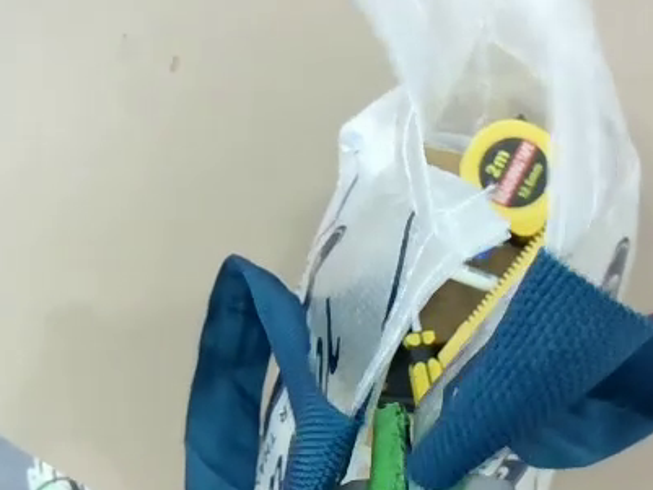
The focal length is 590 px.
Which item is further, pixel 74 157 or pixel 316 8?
pixel 74 157

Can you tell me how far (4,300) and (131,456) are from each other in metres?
0.203

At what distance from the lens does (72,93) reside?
0.459 metres

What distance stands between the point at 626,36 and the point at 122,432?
502 mm

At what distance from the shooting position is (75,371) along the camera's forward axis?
1.654ft

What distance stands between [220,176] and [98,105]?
13.2 cm

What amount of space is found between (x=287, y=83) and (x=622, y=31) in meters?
0.218

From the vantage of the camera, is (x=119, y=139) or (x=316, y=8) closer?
(x=316, y=8)

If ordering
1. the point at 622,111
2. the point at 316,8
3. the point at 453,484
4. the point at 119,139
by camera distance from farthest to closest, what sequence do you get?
the point at 119,139, the point at 316,8, the point at 622,111, the point at 453,484

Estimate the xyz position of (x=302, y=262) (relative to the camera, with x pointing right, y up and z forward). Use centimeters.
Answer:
(-1.7, -1.2, 40.6)

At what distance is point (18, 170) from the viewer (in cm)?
49.5

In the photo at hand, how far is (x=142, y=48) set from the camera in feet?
1.403

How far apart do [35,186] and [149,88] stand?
0.154 meters

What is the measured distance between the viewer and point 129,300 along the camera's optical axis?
465 mm

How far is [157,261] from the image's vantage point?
0.449 metres

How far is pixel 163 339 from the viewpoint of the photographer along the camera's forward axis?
0.458 meters

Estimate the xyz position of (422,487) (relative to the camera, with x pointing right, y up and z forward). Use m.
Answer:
(0.020, -0.050, 0.114)

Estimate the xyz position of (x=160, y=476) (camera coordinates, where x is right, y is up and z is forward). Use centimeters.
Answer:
(-15.1, -20.3, 48.6)

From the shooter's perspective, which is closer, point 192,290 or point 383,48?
point 383,48

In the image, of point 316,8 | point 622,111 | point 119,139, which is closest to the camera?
point 622,111

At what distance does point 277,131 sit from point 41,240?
255 mm

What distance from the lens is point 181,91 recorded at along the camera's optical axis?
420 mm

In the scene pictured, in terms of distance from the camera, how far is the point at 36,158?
48.3 centimetres
